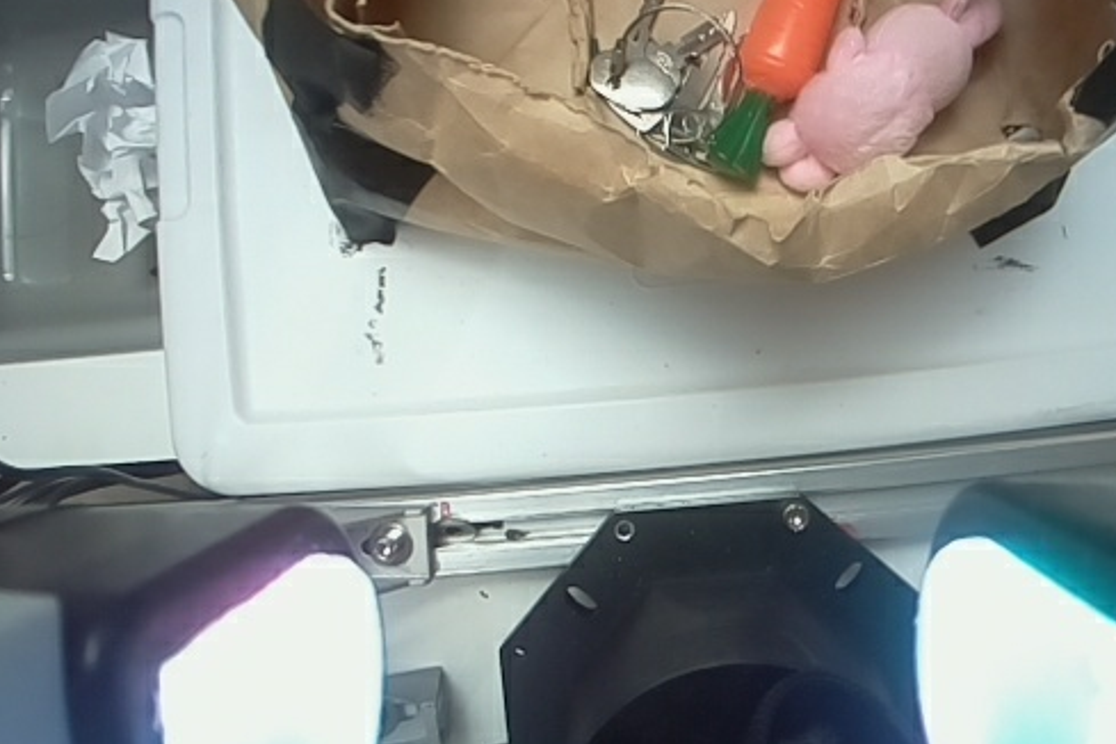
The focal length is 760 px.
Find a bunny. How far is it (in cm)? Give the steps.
Pixel: (898, 71)
Edge pixels: (857, 28), (947, 106)
Size in the image = sqrt((947 - 857)^2 + (106 - 28)^2) = 119 px
Actual size ≈ 4.0 cm
Depth = focal length * actual size / size in the image = 760 * 4.0 / 119 = 25.5 cm
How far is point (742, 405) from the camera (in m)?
0.275
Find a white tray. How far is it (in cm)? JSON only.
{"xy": [681, 370], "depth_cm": 27.8}
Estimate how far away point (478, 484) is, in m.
0.280
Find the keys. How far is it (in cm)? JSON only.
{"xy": [662, 69], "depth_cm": 28.1}
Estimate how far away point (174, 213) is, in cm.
28.8
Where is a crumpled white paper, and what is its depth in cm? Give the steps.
Pixel: (112, 140)
Edge pixels: (101, 39), (101, 259)
Size in the image = 259 - 39 = 220 px
Actual size ≈ 9.6 cm
Depth = focal length * actual size / size in the image = 760 * 9.6 / 220 = 33.2 cm
